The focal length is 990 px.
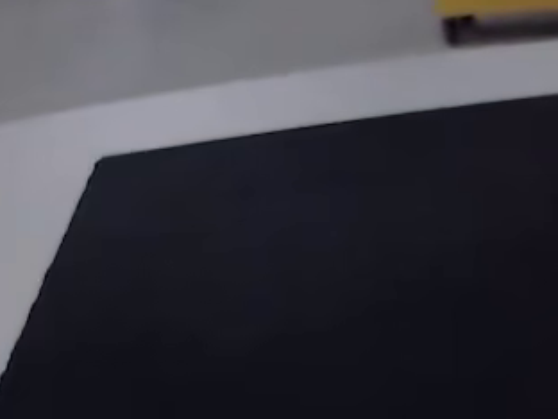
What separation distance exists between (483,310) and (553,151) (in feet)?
0.81

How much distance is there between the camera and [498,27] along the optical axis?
3932 mm

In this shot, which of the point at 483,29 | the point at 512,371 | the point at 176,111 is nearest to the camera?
the point at 512,371

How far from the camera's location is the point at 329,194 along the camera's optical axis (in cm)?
74.0

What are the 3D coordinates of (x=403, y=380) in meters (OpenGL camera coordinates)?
(0.063, -0.087, -0.497)

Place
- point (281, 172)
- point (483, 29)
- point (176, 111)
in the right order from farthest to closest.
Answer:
point (483, 29)
point (176, 111)
point (281, 172)

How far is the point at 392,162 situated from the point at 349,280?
198mm

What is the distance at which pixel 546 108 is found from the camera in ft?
2.78

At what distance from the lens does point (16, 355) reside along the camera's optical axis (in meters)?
0.58

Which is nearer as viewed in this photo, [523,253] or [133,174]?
[523,253]

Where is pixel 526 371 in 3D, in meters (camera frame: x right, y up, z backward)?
(0.125, -0.082, -0.485)

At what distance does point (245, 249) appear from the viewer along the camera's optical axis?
0.67 meters

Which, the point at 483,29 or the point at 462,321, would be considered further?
the point at 483,29

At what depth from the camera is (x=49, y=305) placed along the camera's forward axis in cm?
64.2

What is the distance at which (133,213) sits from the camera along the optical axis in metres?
0.77

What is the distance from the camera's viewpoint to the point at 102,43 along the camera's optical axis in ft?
15.93

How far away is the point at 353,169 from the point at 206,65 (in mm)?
3400

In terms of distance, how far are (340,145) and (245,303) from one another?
267 millimetres

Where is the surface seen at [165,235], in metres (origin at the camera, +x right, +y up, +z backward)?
(-0.083, -0.019, -0.718)

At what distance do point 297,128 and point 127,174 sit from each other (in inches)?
6.26

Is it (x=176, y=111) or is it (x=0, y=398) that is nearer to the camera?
(x=0, y=398)

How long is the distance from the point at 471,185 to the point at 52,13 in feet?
17.86

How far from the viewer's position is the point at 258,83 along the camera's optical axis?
42.13 inches
